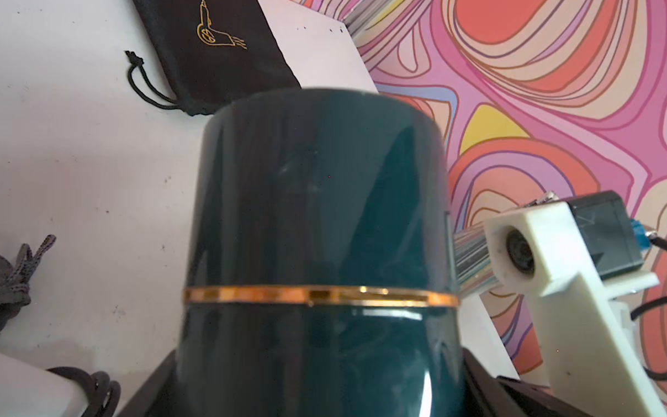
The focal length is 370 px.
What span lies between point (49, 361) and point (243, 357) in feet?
0.705

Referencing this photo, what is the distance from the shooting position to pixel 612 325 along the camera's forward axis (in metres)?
0.146

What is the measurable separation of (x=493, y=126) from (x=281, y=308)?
677 millimetres

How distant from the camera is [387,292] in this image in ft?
0.219

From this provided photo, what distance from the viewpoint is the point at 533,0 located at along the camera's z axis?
594 mm

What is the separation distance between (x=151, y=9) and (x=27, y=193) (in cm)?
21.4

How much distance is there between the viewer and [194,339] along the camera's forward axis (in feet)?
0.233

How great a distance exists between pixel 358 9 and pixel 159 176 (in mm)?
624

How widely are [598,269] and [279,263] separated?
0.143 meters

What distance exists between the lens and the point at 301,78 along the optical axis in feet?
1.727

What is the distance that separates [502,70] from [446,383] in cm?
67.4

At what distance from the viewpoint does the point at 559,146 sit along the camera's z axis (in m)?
0.602

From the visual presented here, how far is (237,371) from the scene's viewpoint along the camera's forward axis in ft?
0.215

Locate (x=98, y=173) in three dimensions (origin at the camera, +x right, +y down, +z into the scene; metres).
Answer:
(-0.176, -0.025, 0.268)

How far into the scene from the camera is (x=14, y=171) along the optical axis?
9.01 inches

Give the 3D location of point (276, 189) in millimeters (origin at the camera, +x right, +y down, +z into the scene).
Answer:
(-10, -3, 66)

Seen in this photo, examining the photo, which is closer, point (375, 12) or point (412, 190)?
point (412, 190)

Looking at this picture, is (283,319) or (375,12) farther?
(375,12)

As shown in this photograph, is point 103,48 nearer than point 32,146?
No

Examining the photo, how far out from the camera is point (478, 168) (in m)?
0.682

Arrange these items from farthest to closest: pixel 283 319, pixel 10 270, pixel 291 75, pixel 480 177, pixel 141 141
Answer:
pixel 480 177 → pixel 291 75 → pixel 141 141 → pixel 10 270 → pixel 283 319

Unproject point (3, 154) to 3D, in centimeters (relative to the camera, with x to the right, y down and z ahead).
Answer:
(-21.5, -3.3, 22.7)

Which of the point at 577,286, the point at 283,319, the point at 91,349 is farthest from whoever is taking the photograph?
the point at 91,349
